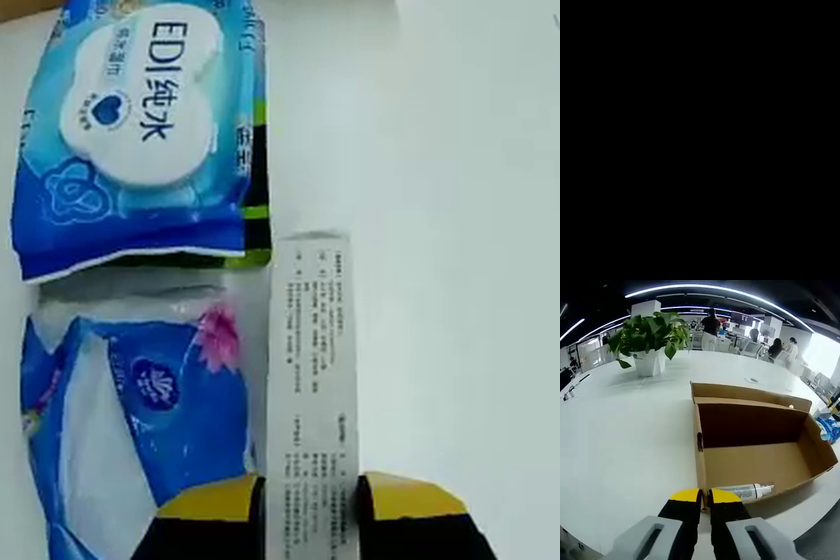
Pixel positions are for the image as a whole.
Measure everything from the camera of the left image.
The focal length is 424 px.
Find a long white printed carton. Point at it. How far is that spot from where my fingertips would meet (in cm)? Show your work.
Where the fingertips would meet: pixel (347, 464), depth ≈ 12.8 cm
Long white printed carton: pixel (312, 360), depth ≈ 13.1 cm
Forward = object depth - fingertip depth = 13.1 - 12.8 = 0.3 cm
Right of the fingertips ≈ -1.1 cm
Down from the fingertips ≈ -3.4 cm
Total distance = √(forward² + right² + down²) = √(0.3² + (-1.1)² + (-3.4)²) = 3.6 cm
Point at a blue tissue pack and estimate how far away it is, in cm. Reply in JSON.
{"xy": [119, 408], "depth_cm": 13.1}
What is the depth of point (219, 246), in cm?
16.0
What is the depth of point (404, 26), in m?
0.24
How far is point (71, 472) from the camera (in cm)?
12.1
